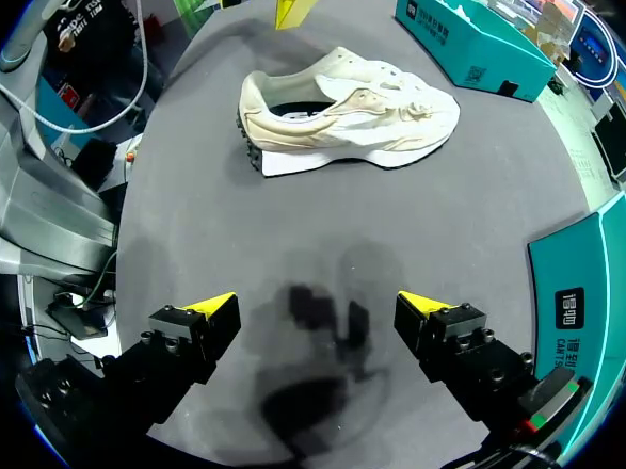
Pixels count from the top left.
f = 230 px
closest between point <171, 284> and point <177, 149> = point <171, 284>
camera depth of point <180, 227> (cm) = 26.6
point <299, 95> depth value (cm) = 23.0
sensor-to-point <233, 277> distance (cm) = 24.5
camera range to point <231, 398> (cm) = 20.7
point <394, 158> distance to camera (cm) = 25.6
